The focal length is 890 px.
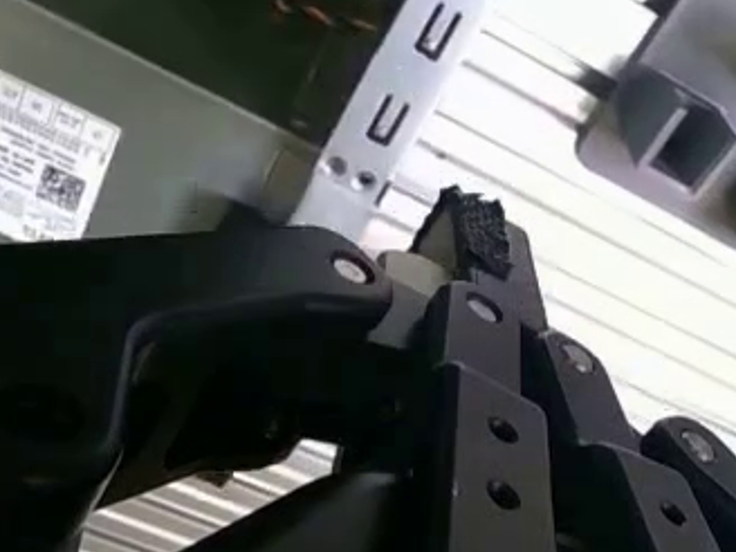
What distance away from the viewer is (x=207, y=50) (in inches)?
8.89

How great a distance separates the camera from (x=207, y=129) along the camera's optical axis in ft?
0.698

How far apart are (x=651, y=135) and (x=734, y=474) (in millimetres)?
237

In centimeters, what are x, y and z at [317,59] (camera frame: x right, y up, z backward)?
(-1.4, 6.1, -25.5)

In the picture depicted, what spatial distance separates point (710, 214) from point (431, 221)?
0.261m

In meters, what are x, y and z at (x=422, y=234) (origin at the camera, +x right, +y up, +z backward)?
(0.010, 0.007, -0.154)

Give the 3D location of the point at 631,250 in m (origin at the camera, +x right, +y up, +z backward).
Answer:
(0.120, 0.012, -0.394)

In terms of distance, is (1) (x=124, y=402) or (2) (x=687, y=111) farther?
(2) (x=687, y=111)

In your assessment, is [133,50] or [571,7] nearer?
[133,50]

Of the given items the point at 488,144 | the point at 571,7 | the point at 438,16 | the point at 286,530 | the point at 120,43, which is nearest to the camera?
the point at 286,530

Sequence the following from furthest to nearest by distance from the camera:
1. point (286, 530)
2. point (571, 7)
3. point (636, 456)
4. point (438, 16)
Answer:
point (571, 7) → point (438, 16) → point (636, 456) → point (286, 530)

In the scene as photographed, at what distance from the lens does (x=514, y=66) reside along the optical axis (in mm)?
355

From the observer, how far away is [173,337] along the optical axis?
0.090 metres

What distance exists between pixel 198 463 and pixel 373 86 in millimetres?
109

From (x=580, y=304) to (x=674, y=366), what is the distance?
6.2 cm

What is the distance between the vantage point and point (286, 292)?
0.341 ft

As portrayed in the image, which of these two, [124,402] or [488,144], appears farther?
[488,144]

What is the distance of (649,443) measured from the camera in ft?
0.361

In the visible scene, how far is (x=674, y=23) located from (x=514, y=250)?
0.231 meters

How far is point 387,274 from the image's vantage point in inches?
5.05

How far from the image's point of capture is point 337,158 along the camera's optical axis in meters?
0.198

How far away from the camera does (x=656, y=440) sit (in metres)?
0.110

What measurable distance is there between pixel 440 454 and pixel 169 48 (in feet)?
0.525
